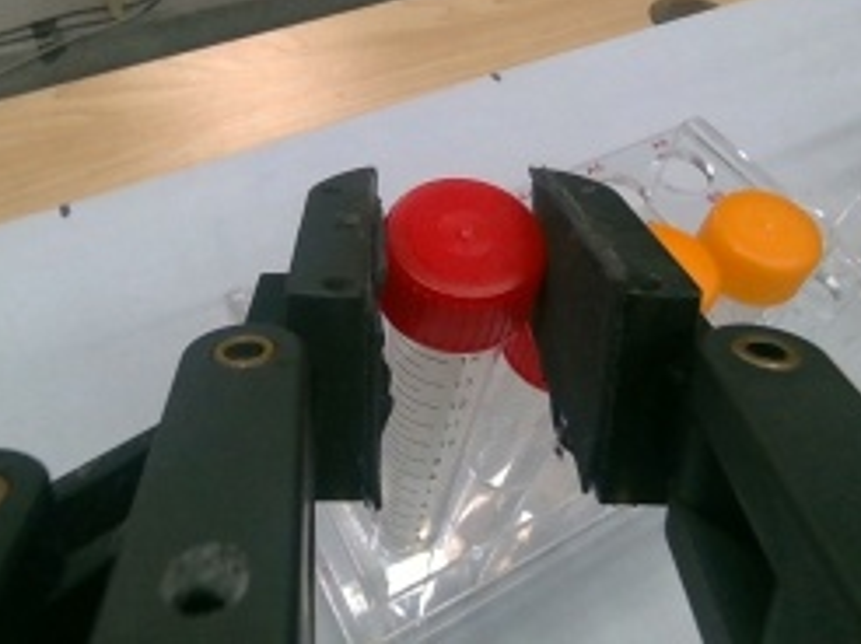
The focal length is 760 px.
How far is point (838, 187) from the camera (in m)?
0.322
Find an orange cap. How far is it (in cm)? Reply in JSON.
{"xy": [761, 232], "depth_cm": 13.9}
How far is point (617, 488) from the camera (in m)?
0.084
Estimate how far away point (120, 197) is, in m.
0.303
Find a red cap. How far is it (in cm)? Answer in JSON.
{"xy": [463, 285], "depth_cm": 9.8}
